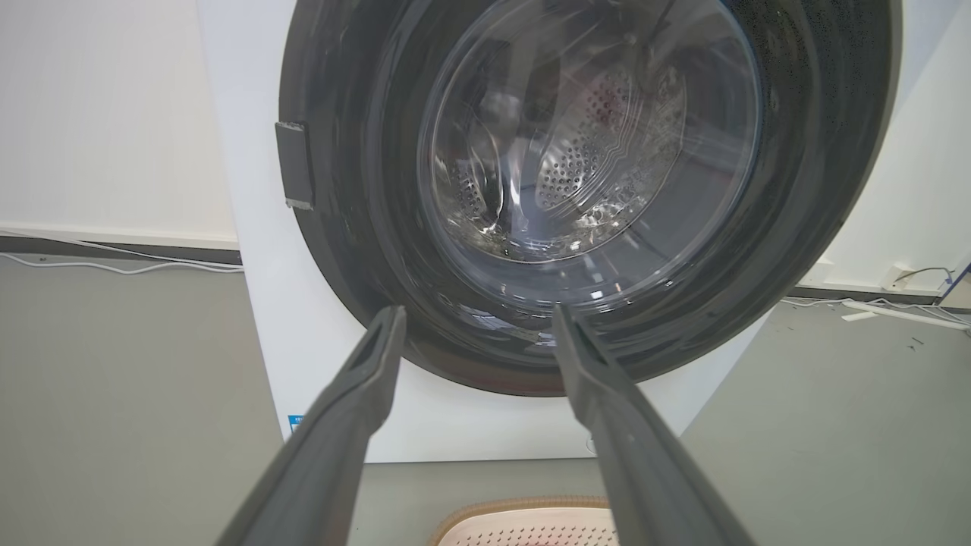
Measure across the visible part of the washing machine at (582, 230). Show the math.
True span ≈ 53.0 cm
Edges: (237, 230), (836, 230)
Apparent span = 836 - 237 = 599 px
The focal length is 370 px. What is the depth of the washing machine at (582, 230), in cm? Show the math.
Depth = focal length * true span / apparent span = 370 * 53.0 / 599 = 32.7 cm
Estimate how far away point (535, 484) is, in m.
0.53
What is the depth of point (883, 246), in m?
0.94
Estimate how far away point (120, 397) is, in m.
0.58
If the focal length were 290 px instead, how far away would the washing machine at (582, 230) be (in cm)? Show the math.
Depth = focal length * true span / apparent span = 290 * 53.0 / 599 = 25.7 cm
